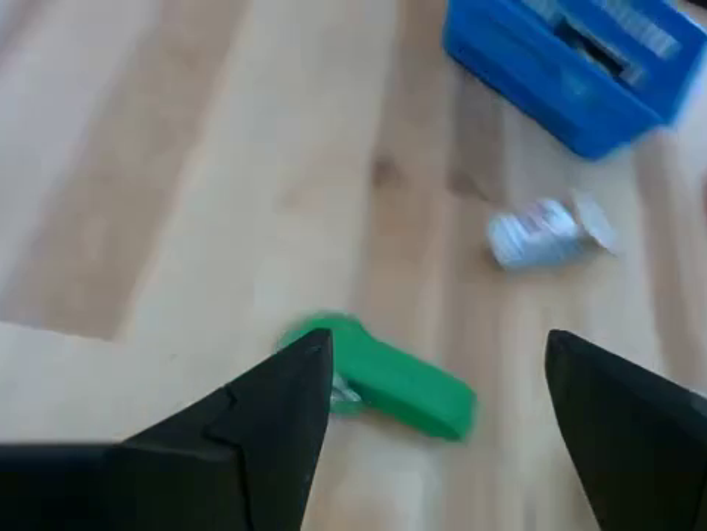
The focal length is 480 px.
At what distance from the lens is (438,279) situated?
23.8 cm

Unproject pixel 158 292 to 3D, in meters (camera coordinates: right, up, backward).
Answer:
(-0.081, -0.011, -0.207)

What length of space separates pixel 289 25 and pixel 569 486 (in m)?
0.29

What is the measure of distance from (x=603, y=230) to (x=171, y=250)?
0.22 m

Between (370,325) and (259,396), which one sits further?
(370,325)

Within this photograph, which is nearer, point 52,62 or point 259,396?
point 259,396

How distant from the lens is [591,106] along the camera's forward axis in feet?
0.88

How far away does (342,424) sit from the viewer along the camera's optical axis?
0.20 metres

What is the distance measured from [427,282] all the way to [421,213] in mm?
40

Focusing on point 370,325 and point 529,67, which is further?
point 529,67

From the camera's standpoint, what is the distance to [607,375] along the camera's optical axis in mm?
77

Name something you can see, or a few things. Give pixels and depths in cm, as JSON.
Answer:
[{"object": "green stick", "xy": [388, 385], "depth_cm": 17.6}]

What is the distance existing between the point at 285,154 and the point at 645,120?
0.20 metres

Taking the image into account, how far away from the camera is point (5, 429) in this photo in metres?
0.18

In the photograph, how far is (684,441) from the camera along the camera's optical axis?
2.30 inches

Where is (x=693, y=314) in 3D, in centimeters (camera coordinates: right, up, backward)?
(20.0, -2.9, -26.4)

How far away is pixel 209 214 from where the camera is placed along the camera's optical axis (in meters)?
0.23

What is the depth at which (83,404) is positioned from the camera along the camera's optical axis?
0.18 meters
